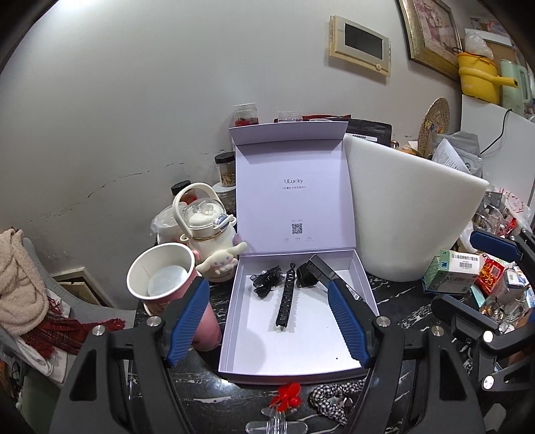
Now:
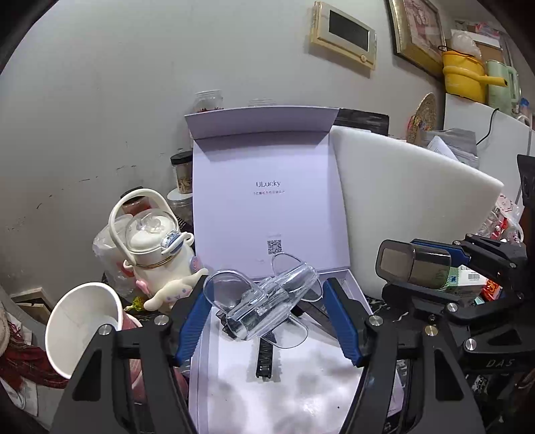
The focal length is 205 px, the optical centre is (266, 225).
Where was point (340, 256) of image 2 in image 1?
[348, 238]
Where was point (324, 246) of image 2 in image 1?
[335, 230]
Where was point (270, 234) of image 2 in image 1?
[294, 219]
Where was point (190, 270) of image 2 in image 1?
[232, 243]
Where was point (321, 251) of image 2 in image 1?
[332, 234]
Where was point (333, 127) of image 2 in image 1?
[345, 135]
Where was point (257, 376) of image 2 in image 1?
[277, 325]
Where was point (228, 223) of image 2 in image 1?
[263, 209]
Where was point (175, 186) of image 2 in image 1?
[218, 181]
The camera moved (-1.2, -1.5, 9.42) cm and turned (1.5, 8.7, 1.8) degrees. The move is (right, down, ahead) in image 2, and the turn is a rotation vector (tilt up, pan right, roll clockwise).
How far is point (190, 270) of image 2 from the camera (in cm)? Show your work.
Same point in image 1: (232, 243)
Lens distortion: too large to triangulate
Depth ≈ 25.3 cm
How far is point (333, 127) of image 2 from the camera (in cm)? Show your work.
Same point in image 1: (345, 135)
Lens distortion: too large to triangulate
Depth ≈ 29.7 cm
